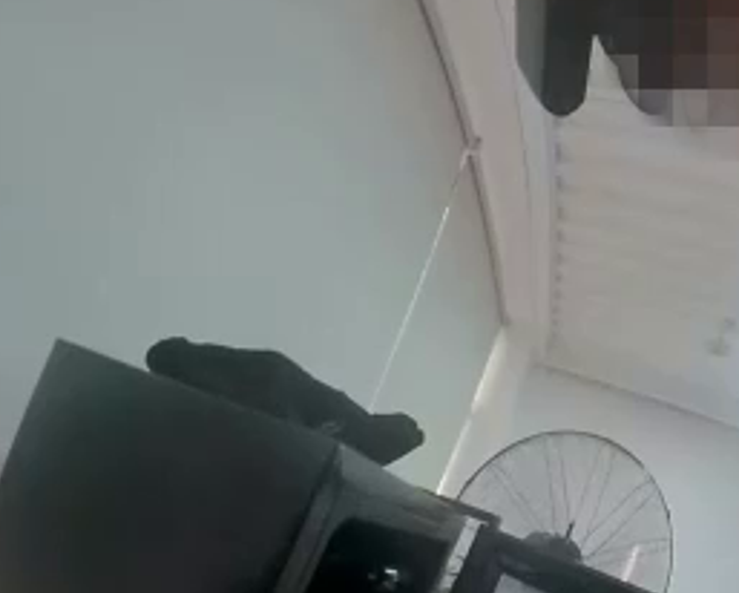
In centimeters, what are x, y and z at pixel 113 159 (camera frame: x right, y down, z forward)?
(-37.5, -22.8, 60.1)

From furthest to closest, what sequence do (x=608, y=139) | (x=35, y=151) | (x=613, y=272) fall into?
(x=613, y=272) → (x=608, y=139) → (x=35, y=151)

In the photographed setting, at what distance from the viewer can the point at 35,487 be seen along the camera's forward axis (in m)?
0.26

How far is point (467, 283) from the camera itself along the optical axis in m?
2.28

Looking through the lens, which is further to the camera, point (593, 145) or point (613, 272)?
point (613, 272)

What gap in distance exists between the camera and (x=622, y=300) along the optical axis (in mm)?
2960

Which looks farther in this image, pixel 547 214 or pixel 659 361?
pixel 659 361

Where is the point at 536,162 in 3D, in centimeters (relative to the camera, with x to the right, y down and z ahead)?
(77.0, -62.9, 206.2)

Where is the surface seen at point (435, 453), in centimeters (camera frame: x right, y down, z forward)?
(41.0, 89.4, 244.4)

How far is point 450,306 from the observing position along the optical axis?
6.878 feet

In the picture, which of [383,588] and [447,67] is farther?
[447,67]

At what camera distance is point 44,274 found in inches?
20.40

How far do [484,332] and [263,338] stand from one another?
210.3cm

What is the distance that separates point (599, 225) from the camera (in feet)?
8.19

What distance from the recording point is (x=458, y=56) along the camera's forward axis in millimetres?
1587

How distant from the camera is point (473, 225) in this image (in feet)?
7.22

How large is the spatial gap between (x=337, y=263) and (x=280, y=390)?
2.775ft

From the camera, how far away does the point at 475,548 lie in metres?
0.42

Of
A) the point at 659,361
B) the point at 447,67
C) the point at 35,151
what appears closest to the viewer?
the point at 35,151

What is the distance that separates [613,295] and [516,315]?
2.247 feet

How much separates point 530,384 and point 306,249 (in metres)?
3.35

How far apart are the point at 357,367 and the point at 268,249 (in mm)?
591

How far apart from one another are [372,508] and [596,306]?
3357mm
